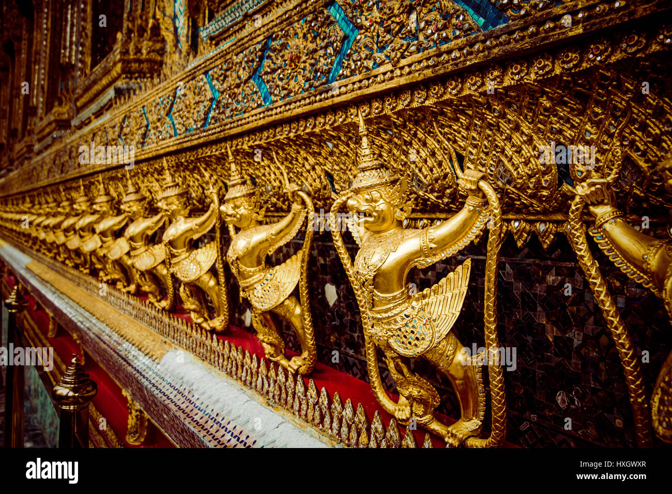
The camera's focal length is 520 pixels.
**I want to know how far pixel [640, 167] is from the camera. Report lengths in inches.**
48.6

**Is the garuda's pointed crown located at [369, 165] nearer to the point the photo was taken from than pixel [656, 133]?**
No.

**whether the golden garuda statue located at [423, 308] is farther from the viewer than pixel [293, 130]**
No.

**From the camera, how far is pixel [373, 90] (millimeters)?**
1632

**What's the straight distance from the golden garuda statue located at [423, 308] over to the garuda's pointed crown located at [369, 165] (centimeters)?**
43.5

